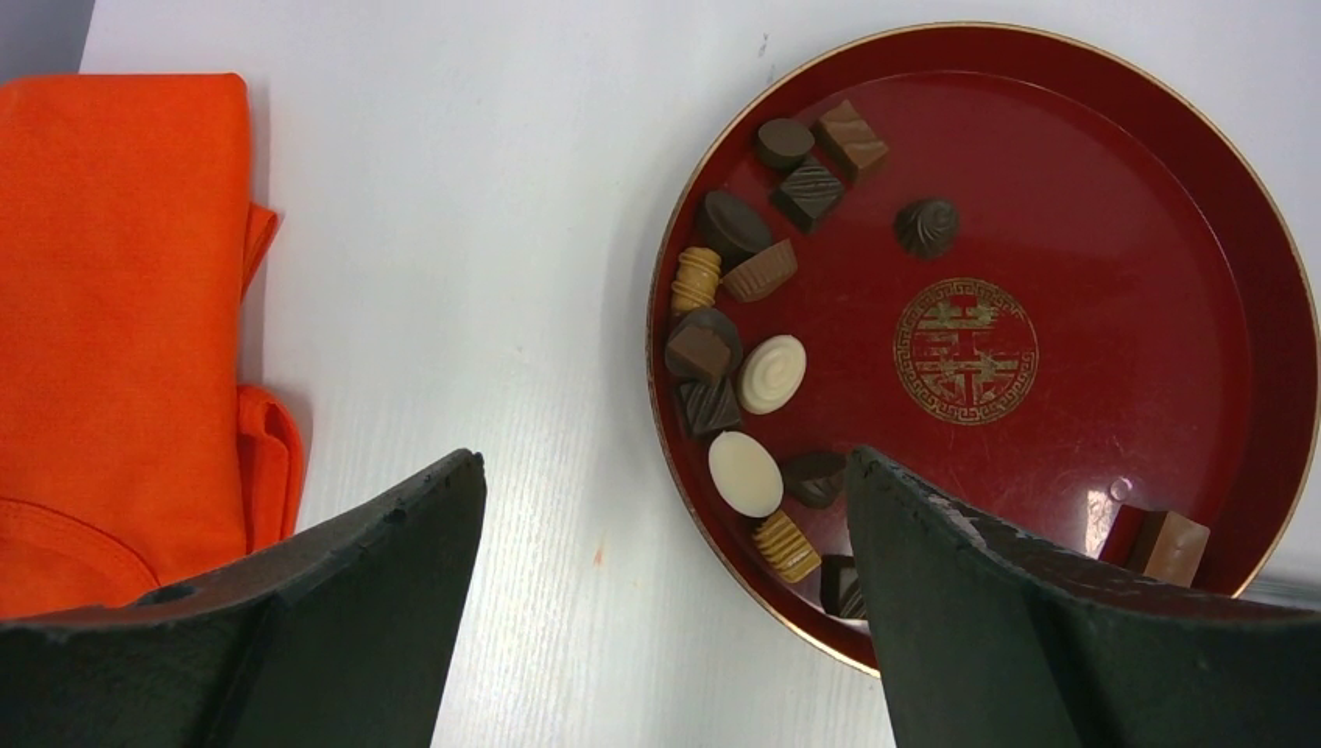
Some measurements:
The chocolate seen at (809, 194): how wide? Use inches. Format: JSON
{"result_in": 1.1}
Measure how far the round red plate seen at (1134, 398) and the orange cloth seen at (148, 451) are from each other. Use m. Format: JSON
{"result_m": 0.447}
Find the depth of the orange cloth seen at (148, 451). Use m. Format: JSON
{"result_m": 0.286}
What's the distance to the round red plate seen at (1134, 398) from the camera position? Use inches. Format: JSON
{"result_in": 12.5}
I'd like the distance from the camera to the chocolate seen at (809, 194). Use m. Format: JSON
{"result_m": 0.310}
